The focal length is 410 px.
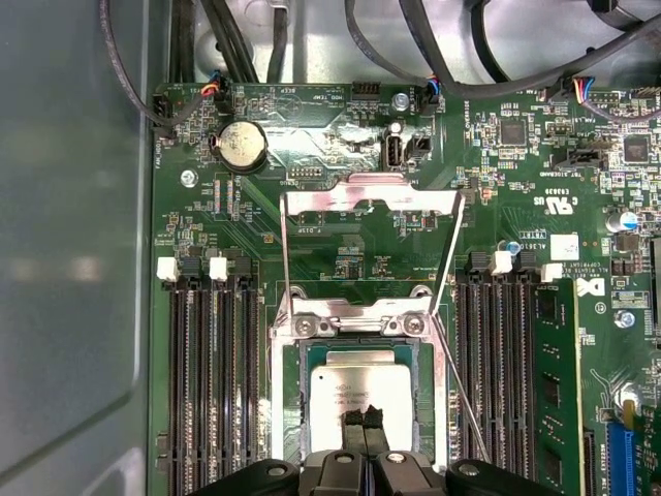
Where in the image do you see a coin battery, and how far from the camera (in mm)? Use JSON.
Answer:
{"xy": [240, 143], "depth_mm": 176}

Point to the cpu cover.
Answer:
[372,195]

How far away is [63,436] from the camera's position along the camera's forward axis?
120 mm

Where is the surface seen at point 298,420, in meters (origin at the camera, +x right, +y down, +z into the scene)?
(-0.013, 0.071, 0.175)

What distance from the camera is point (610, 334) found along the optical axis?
18.3 centimetres

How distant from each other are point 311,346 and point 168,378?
0.203ft

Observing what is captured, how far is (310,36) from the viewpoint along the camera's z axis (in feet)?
0.659

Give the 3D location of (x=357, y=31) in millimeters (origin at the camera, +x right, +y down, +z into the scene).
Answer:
(10, -74, 135)

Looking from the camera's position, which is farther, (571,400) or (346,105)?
(346,105)

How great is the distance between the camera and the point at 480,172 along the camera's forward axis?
185mm

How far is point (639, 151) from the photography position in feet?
0.614

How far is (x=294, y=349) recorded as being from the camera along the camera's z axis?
0.176 m

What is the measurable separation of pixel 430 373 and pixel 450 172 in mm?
90

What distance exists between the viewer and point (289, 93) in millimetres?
184

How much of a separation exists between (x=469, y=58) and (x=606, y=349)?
15.2 cm

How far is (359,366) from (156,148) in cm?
13.0

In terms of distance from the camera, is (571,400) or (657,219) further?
(657,219)

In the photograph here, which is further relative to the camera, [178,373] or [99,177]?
[178,373]

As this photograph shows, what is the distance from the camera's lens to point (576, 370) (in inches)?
5.86
